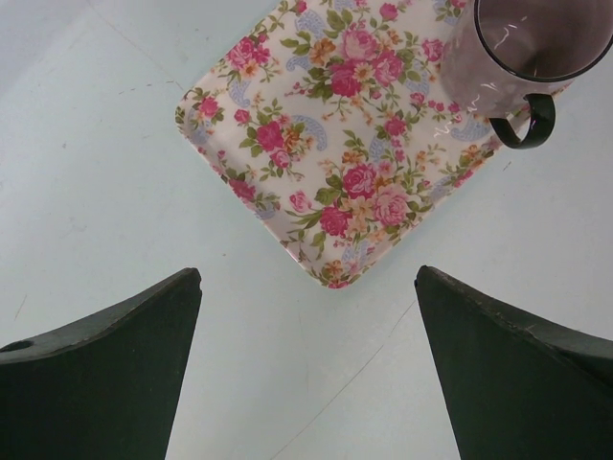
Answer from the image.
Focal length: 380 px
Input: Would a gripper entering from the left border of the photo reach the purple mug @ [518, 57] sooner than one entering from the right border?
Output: No.
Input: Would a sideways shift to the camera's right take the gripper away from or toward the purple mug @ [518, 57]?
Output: Toward.
